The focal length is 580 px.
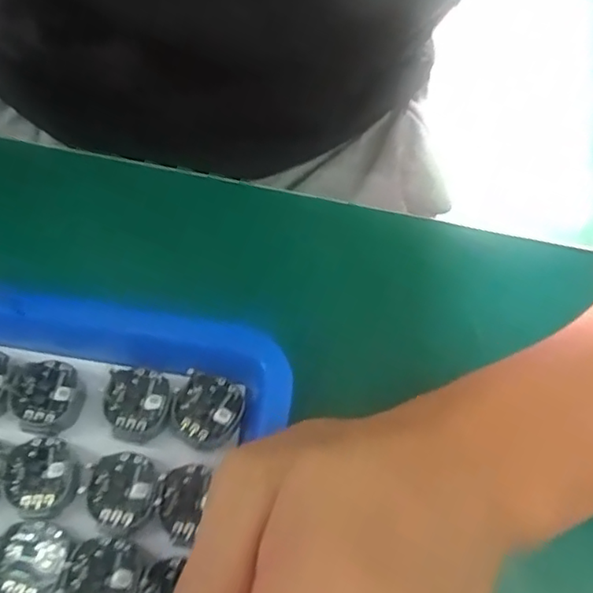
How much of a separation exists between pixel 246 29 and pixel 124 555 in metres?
0.274

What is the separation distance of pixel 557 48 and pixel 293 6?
4.593 ft

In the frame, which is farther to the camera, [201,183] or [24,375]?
[201,183]

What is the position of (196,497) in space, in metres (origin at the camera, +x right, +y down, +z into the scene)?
(-0.036, 0.071, 0.203)

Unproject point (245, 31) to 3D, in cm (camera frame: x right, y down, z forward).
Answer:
(-2.9, -14.8, 32.7)

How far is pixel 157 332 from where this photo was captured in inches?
9.18

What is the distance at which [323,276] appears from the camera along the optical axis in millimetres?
301

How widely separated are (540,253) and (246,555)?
203 mm

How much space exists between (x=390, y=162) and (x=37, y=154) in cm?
22.3

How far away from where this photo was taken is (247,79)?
1.131ft

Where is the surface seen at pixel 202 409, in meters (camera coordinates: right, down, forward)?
(-0.036, 0.043, 0.219)

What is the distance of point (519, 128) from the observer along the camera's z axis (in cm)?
143.9

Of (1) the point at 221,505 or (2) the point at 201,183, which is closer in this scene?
(1) the point at 221,505

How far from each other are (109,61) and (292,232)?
0.137 metres

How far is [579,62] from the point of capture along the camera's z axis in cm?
146.7

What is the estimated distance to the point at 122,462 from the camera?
206mm

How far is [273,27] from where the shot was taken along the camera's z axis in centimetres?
33.1

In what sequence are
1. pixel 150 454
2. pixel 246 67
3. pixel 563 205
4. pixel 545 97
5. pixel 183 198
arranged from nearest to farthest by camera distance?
1. pixel 150 454
2. pixel 183 198
3. pixel 246 67
4. pixel 563 205
5. pixel 545 97

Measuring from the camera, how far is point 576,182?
1.328 meters

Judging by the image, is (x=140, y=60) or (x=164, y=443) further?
(x=140, y=60)

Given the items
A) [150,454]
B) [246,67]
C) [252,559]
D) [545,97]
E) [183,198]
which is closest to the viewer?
[252,559]

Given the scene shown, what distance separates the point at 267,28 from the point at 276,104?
0.146 feet

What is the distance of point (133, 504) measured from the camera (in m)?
0.200
